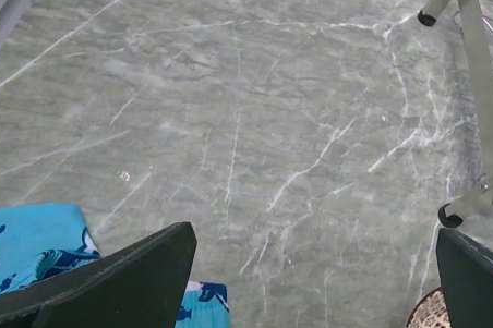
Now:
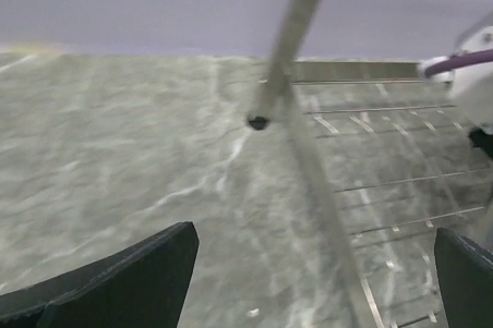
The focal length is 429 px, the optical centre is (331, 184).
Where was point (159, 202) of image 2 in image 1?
[341, 24]
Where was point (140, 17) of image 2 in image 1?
out of view
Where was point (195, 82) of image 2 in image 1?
out of view
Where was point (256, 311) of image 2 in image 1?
[387, 119]
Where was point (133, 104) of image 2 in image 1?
out of view
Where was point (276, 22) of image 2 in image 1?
out of view
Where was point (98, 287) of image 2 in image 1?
on the gripper
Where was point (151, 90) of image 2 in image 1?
out of view
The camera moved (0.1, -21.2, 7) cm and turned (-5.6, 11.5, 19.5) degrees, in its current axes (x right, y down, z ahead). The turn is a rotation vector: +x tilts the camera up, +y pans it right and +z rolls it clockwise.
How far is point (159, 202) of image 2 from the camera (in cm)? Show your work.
In image 1: (341, 24)
Lens distortion: small
Without the rotation = (341, 24) rotated by (5.6, -11.5, -19.5) degrees = (188, -9)
Disparity in y = -9 - 202 = -211 px
Pixels from centre = -9 - 184 = -193 px
Depth = (focal length × move down - pixels from centre × move ahead) / disparity = (429 × (-21.2) - (-193) × 7) / (-211) = (-9094.8 - (-1351)) / (-211) = -7743.8 / (-211) = 36.7 cm
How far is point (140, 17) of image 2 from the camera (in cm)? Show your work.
In image 1: out of view, so can't triangulate
Depth ≈ 39.3 cm
